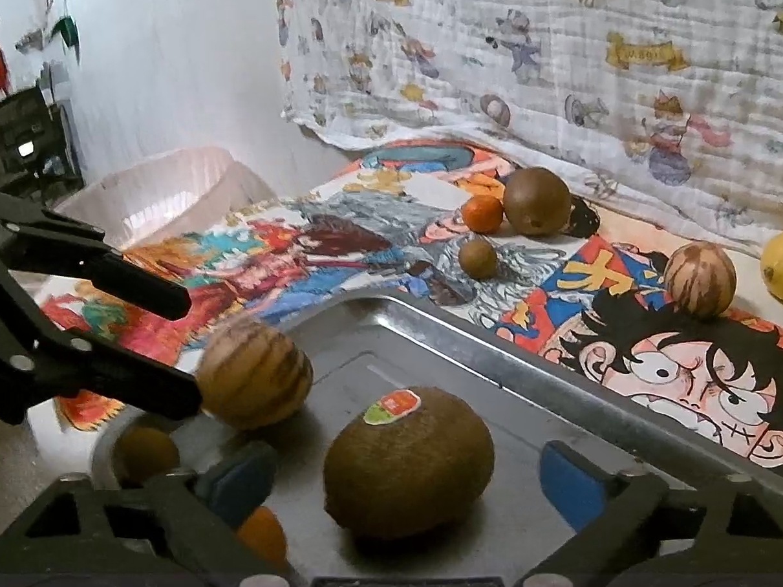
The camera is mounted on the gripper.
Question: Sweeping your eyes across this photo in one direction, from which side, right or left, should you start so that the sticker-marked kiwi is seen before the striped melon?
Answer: Right.

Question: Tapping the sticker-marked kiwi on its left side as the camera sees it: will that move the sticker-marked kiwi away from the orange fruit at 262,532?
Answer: Yes.

